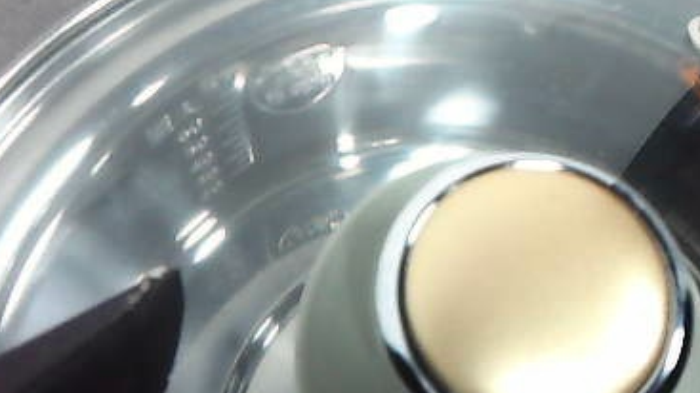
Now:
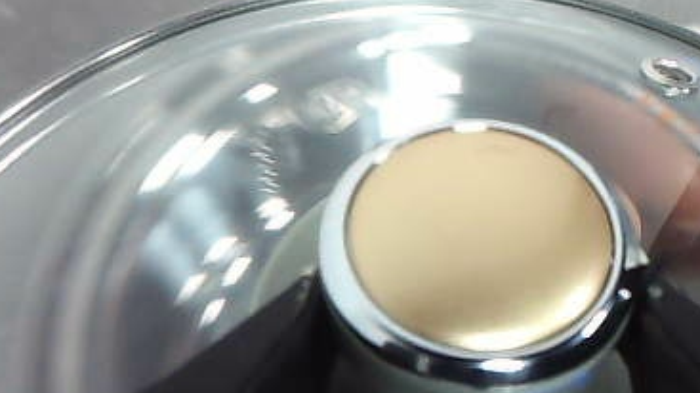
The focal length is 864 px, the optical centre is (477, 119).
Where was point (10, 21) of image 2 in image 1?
out of view
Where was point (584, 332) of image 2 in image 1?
moved
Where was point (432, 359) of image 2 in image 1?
moved
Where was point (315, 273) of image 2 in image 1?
moved
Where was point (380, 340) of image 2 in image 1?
moved
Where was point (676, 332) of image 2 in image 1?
on the gripper
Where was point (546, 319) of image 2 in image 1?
moved
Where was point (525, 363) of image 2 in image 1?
moved
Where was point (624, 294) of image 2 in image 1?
on the gripper
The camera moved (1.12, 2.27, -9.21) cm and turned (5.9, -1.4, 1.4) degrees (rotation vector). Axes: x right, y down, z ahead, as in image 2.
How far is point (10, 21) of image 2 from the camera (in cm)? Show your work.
In image 1: out of view, so can't triangulate
Depth ≈ 48.1 cm
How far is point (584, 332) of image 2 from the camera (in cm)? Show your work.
In image 1: it moved, so can't triangulate
Depth ≈ 10.9 cm
